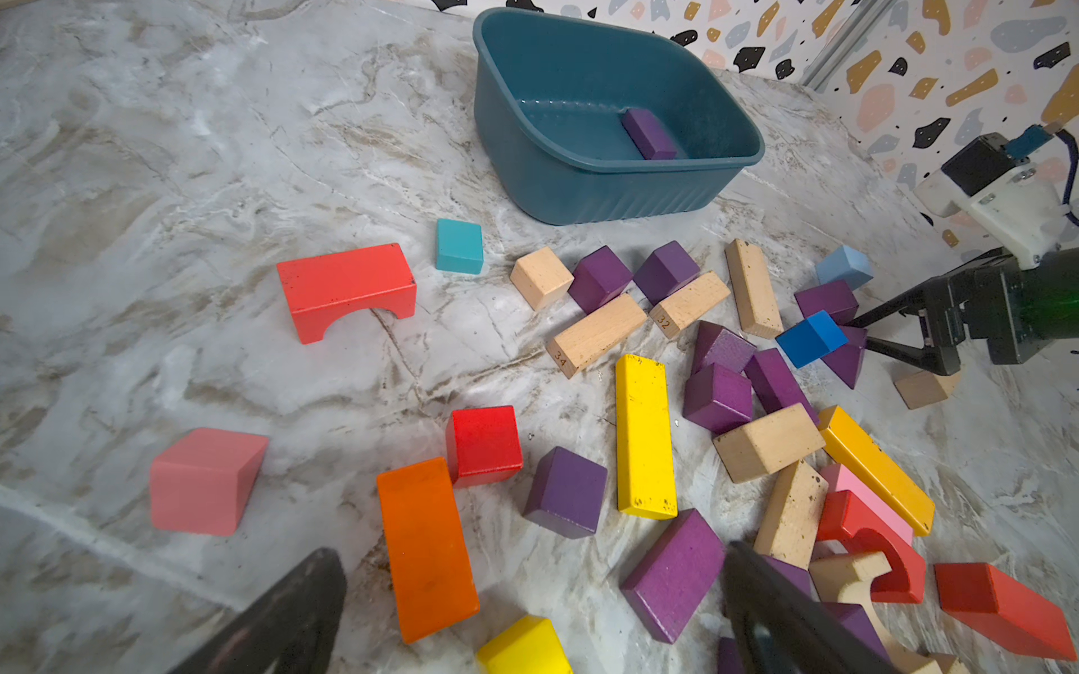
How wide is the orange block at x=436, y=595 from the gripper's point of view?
28 mm

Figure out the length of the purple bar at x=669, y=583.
58 mm

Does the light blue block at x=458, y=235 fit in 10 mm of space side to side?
no

